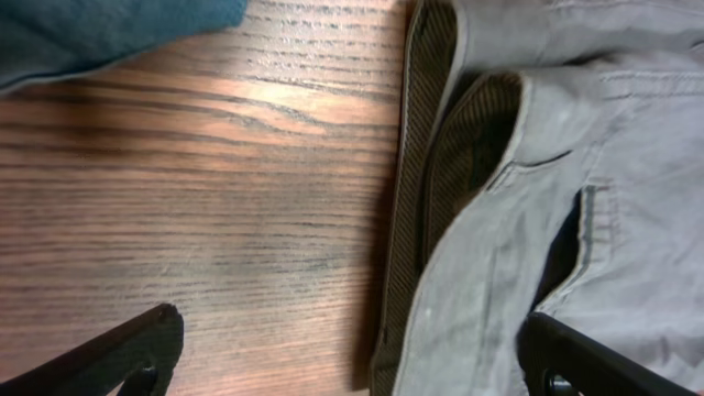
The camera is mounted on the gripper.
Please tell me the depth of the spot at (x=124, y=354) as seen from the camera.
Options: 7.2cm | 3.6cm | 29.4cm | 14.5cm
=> 7.2cm
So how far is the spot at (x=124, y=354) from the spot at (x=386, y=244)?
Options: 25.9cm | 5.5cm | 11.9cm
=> 11.9cm
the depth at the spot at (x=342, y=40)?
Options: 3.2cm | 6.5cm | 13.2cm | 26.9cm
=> 13.2cm
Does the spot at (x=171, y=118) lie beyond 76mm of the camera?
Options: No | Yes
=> Yes
